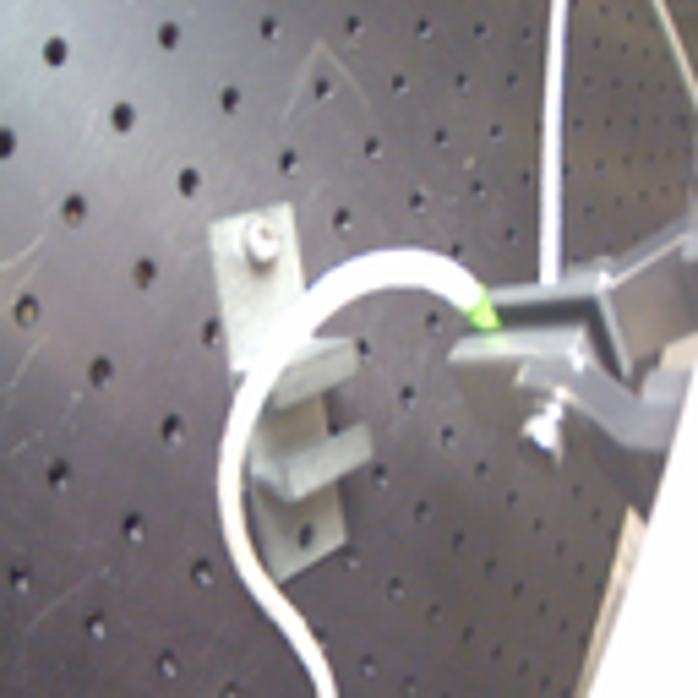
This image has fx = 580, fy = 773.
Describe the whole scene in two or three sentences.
A white cable with a green tip curves in front of a dark surface covered in rows of small holes. A grey metal bracket with two protruding prongs is fastened to the surface by a screw. On the right, grey gripper parts are at the end of the cable.
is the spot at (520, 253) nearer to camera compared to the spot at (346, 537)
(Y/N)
N
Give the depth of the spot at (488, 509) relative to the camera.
9.5 in
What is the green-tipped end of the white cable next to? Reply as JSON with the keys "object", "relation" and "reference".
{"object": "green-tipped end of the white cable", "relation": "next to", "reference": "grey gripper jaws"}
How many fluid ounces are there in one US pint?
16 fluid ounces
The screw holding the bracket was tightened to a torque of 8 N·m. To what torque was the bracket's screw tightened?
The bracket's screw was tightened to 8 N·m.
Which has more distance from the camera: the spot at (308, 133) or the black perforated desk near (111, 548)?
The spot at (308, 133)
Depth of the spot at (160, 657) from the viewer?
6.5 in
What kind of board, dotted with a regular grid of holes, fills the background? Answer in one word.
Pegboard
